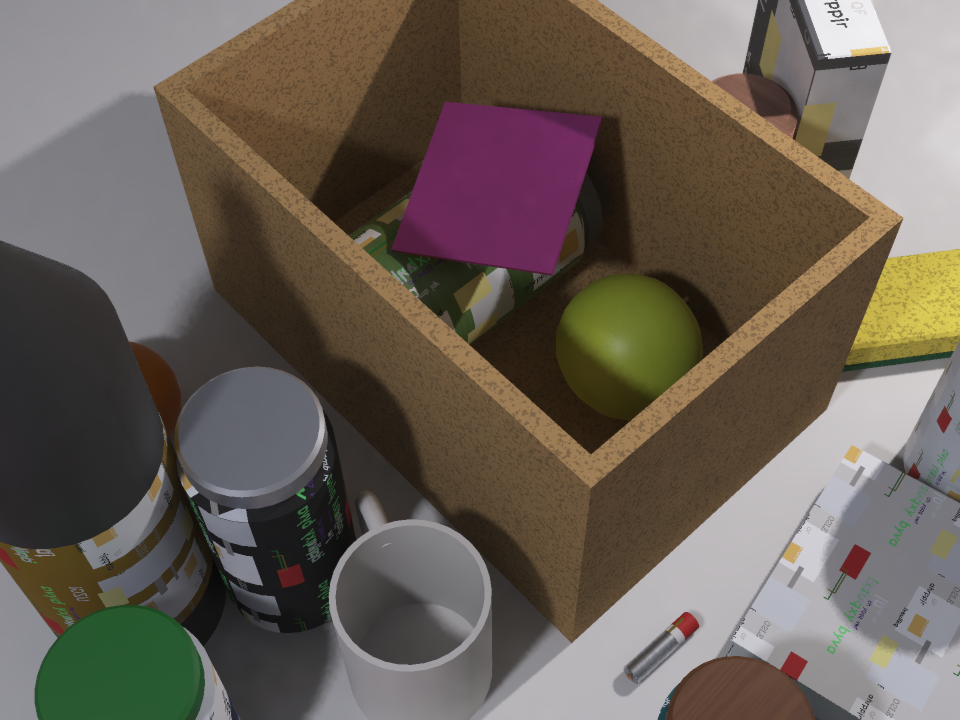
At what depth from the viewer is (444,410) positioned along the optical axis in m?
0.616

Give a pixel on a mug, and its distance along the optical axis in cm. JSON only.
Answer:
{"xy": [412, 618], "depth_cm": 68.5}

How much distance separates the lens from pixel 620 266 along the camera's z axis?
80.4cm

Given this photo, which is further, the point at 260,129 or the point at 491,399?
the point at 260,129

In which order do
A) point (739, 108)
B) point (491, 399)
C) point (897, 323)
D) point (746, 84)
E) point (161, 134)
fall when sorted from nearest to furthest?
point (491, 399), point (739, 108), point (746, 84), point (897, 323), point (161, 134)

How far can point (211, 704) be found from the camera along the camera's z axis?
1.821ft

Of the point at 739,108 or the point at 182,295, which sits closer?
the point at 739,108

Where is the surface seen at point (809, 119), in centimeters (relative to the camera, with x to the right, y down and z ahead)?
(17.2, -12.5, 70.4)

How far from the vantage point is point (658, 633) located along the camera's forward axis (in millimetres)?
683

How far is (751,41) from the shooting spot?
77.8 cm

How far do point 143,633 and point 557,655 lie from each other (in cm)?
22.0

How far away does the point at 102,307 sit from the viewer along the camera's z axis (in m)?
0.503

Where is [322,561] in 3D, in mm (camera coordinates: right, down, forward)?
(-73, 94, 629)

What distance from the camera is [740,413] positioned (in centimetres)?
62.7

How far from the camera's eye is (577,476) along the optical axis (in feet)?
1.776

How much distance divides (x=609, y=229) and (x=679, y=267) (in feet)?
0.182

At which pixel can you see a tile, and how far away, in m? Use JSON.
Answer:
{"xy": [498, 187], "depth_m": 0.693}

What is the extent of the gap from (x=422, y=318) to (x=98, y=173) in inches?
14.13

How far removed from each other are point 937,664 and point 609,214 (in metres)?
0.305
